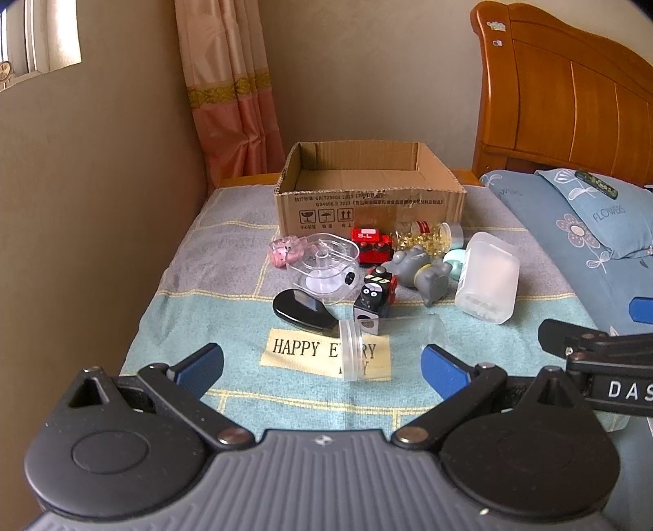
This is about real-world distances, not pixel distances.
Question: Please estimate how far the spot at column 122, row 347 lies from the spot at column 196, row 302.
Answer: Approximately 373 millimetres.

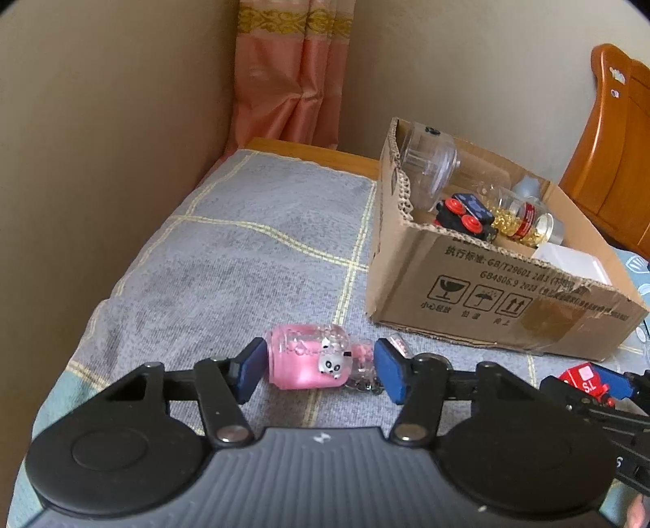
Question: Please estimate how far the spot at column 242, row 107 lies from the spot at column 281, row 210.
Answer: Approximately 472 millimetres.

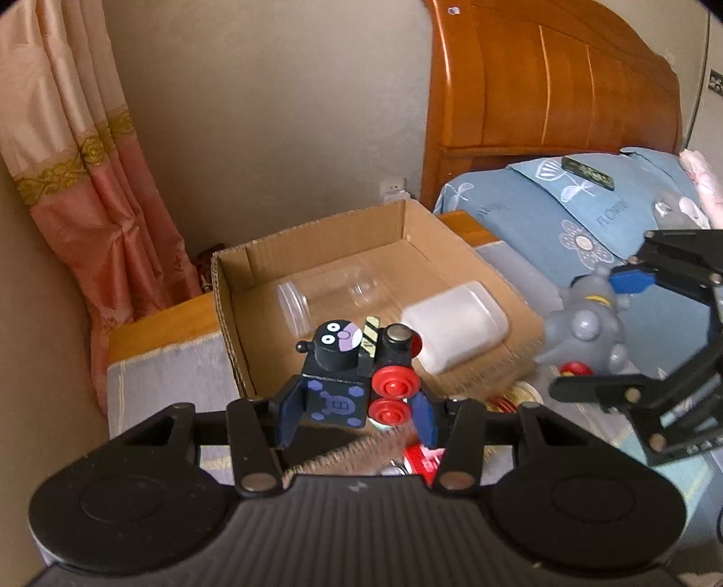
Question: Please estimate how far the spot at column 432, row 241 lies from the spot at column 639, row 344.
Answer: Approximately 449 millimetres.

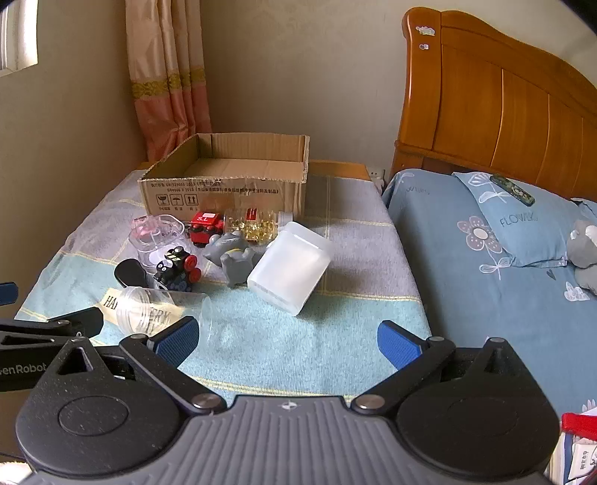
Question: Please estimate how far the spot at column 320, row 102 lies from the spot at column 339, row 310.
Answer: Approximately 914 millimetres.

